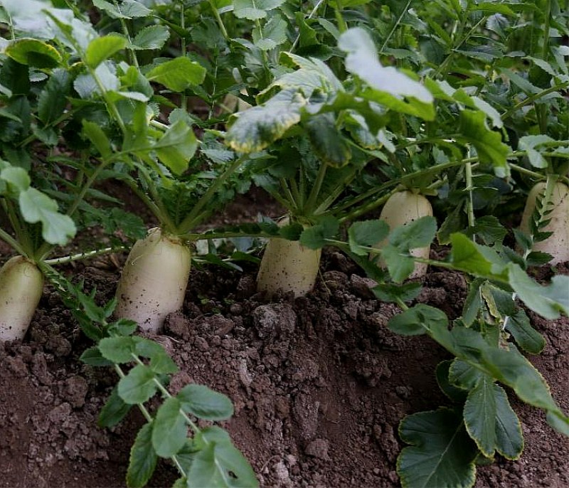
To grasp the white radish at (153, 280), what opening width is needed? Roughly is fine. Reply in plain English.
To fit around the white radish at (153, 280), the fingers should spread 7 cm.
How long do you think the dark green leaf at (205, 402) is? Roughly is fine. Reply in plain English.
The physical length of the dark green leaf at (205, 402) comes to roughly 5 cm.
Tell me the distance from the viewpoint to the white radish at (153, 280). Roughly is fine. Reply in plain English.
The camera is separated from the white radish at (153, 280) by 107 cm.
Seen from the camera, which is farther off, the green stem at (83, 255) or the green leaf at (264, 122)? Reply in plain English.
Comparing how far the green stem at (83, 255) and the green leaf at (264, 122) are from the camera, the farther is the green stem.
